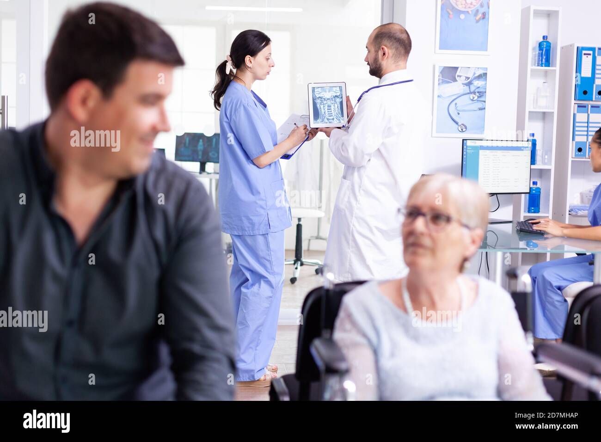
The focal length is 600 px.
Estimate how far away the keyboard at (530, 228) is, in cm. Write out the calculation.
Edge pixels: (516, 230), (544, 233)
Real span ≈ 14.1 cm
Span in pixels = √((544 − 516)² + (233 − 230)²) = 28 px
Distance from the camera = focal length × real span ÷ span in pixels = 600 × 14.1 ÷ 28 = 302.1 cm
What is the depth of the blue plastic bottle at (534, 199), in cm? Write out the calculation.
Edge pixels: (535, 180), (533, 213)
Real span ≈ 24.6 cm
Span in pixels = √((535 − 533)² + (213 − 180)²) = 33 px
Distance from the camera = focal length × real span ÷ span in pixels = 600 × 24.6 ÷ 33 = 447.3 cm
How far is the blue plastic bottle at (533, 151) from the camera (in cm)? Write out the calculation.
Edge pixels: (531, 133), (534, 165)
Real span ≈ 23.9 cm
Span in pixels = √((534 − 531)² + (165 − 133)²) = 32 px
Distance from the camera = focal length × real span ÷ span in pixels = 600 × 23.9 ÷ 32 = 448.1 cm
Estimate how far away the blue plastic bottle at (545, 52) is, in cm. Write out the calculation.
Edge pixels: (545, 35), (544, 67)
Real span ≈ 24.2 cm
Span in pixels = √((545 − 544)² + (67 − 35)²) = 32 px
Distance from the camera = focal length × real span ÷ span in pixels = 600 × 24.2 ÷ 32 = 453.8 cm
